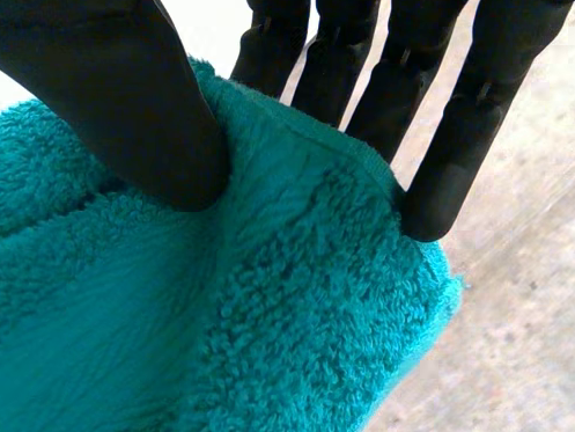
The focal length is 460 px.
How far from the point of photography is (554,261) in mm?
624

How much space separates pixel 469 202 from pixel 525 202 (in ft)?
0.26

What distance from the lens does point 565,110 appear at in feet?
2.23

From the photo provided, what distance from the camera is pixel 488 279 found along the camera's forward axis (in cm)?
65.9

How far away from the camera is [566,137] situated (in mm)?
667

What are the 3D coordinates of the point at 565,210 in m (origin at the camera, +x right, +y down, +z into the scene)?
(0.390, -0.008, 0.637)

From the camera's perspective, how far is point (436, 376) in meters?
0.65

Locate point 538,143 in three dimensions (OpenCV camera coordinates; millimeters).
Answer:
(377, -109, 684)

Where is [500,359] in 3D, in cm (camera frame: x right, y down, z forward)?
(29.2, 19.7, 61.9)

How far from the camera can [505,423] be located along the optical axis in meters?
0.59

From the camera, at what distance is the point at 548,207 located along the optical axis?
64.9 centimetres

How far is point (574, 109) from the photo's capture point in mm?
674

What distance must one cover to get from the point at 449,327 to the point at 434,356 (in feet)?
0.16

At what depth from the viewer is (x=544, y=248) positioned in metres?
0.64

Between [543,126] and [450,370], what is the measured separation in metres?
0.39
